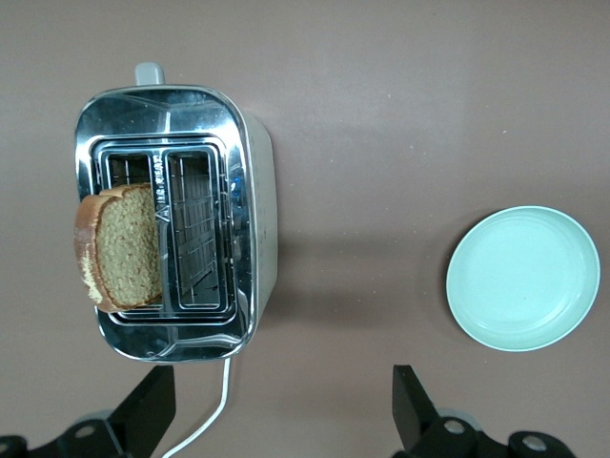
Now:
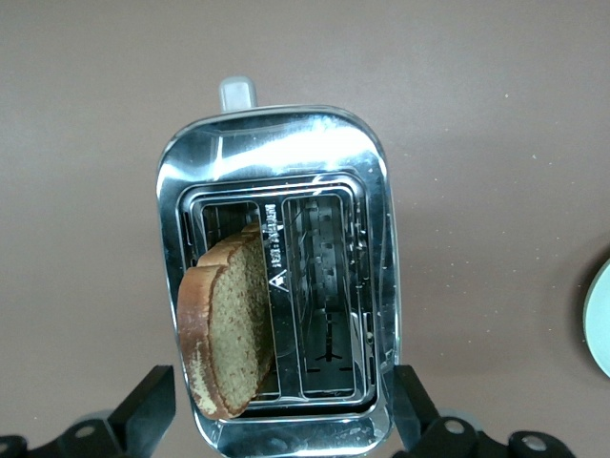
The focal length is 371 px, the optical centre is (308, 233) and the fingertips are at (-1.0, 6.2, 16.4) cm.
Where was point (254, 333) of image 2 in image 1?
[148, 258]
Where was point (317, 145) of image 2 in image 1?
[191, 113]
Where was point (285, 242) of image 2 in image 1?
[168, 185]
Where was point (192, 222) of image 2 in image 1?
[100, 167]
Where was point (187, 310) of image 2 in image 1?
[81, 221]
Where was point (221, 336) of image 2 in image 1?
[109, 245]
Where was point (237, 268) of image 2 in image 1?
[133, 203]
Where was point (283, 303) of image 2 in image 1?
[165, 231]
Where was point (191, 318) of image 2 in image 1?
[83, 227]
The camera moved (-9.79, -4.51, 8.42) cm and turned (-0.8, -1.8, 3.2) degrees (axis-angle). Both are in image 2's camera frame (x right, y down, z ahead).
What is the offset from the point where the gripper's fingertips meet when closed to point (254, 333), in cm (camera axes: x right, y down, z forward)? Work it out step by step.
Same point in image 1: (148, 258)
Lens distortion: small
With the camera's turn undone = (148, 258) rotated by (0.8, 1.8, -3.2) degrees = (163, 261)
Disparity in x = 163 - 254 = -91 px
Pixels from centre = 163 - 308 = -145 px
Depth = (focal length × move right - pixels from centre × move ahead) / disparity = (371 × (-9.79) - (-145) × 8.42) / (-91) = (-3632.09 - (-1220.9)) / (-91) = -2411.19 / (-91) = 26.5 cm
Right of the camera = (x - centre x) × depth / focal length = (254 - 308) × 26.5 / 371 = -3.9 cm
Down from the camera = (y - centre y) × depth / focal length = (333 - 233) × 26.5 / 371 = 7.1 cm
From the fingertips = (right, down, depth) - fingertips = (-3.9, 7.1, 26.5) - (-1.0, 6.2, 16.4) = (-2.9, 0.9, 10.1) cm
Between the fingers? no
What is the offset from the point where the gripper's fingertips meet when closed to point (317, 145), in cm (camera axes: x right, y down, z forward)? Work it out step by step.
Same point in image 1: (191, 113)
Lens distortion: small
With the camera's turn undone = (191, 113) rotated by (0.8, 1.8, -3.2) degrees = (197, 115)
Disparity in x = 197 - 317 = -120 px
Pixels from centre = 197 - 308 = -111 px
Depth = (focal length × move right - pixels from centre × move ahead) / disparity = (371 × (-9.79) - (-111) × 8.42) / (-120) = (-3632.09 - (-934.62)) / (-120) = -2697.47 / (-120) = 22.5 cm
Right of the camera = (x - centre x) × depth / focal length = (317 - 308) × 22.5 / 371 = 0.5 cm
Down from the camera = (y - centre y) × depth / focal length = (145 - 233) × 22.5 / 371 = -5.3 cm
From the fingertips = (right, down, depth) - fingertips = (0.5, -5.3, 22.5) - (-1.0, 6.2, 16.4) = (1.5, -11.5, 6.1) cm
Between the fingers? no
